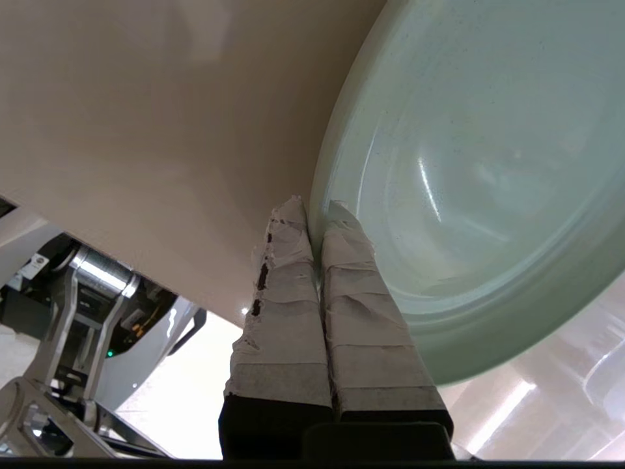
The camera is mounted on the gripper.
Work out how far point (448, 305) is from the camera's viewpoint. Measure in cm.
The depth is 20.8 cm.
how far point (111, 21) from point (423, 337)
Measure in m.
It comes to 0.173 m.
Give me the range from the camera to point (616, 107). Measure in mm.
Estimated at 193 mm.
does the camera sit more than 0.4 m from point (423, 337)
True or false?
false
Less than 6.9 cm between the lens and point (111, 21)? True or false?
false
